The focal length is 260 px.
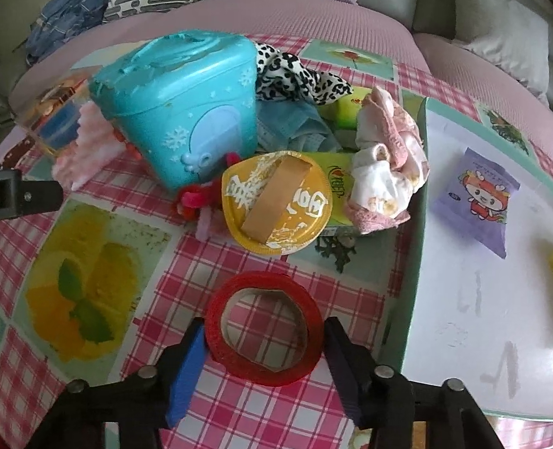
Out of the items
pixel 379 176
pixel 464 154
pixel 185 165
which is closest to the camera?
pixel 379 176

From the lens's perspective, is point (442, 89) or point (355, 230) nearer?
point (355, 230)

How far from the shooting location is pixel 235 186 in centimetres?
11.5

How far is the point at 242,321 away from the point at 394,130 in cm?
12.0

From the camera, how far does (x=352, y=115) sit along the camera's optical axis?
165 millimetres

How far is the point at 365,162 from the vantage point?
0.359ft

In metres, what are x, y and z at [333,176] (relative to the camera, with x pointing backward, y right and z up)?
(-0.133, 0.030, 0.026)

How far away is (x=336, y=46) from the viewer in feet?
0.94

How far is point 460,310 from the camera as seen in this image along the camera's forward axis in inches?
4.62

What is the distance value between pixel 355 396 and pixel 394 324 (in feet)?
0.19

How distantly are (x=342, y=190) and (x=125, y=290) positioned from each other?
0.437 feet

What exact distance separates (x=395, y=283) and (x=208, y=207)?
0.363 feet

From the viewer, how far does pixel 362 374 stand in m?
0.07

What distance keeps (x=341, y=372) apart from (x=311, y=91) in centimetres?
15.2

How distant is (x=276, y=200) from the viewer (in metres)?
0.11

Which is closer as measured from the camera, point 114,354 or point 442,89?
point 114,354

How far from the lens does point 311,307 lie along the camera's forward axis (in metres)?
0.11

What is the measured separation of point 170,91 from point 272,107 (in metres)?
0.10

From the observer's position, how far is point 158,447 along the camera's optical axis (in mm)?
39

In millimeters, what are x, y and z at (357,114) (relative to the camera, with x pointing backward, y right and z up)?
(-124, 44, 60)

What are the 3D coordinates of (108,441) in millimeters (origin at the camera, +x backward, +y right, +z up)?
(-77, -92, -116)

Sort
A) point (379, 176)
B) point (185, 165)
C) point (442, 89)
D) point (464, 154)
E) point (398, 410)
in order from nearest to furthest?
point (398, 410), point (379, 176), point (185, 165), point (464, 154), point (442, 89)

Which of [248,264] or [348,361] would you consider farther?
[248,264]
